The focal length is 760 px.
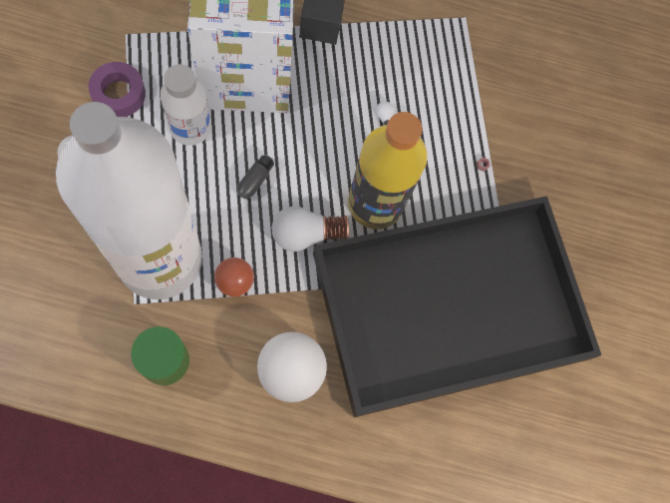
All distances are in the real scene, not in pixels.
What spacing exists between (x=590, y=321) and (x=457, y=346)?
0.15m

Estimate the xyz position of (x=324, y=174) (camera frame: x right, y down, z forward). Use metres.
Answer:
(-0.011, -0.084, 0.826)

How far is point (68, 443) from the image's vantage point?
57.04 inches

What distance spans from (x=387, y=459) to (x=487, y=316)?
0.586 ft

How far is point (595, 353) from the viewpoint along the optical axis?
2.506 feet

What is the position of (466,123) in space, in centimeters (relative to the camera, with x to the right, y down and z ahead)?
(14.8, -14.4, 85.8)

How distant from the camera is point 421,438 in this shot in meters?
0.76

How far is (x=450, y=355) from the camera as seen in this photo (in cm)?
77.7

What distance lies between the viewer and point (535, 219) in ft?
2.72

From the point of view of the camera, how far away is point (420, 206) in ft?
2.71

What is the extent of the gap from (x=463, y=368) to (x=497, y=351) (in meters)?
0.04

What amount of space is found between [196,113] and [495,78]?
0.35 m

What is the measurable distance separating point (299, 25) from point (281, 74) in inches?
5.67

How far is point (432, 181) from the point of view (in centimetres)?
83.5

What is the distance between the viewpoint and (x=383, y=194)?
0.72 m

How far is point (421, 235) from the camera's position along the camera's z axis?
31.92 inches

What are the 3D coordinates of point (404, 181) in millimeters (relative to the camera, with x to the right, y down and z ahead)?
(63, -64, 690)
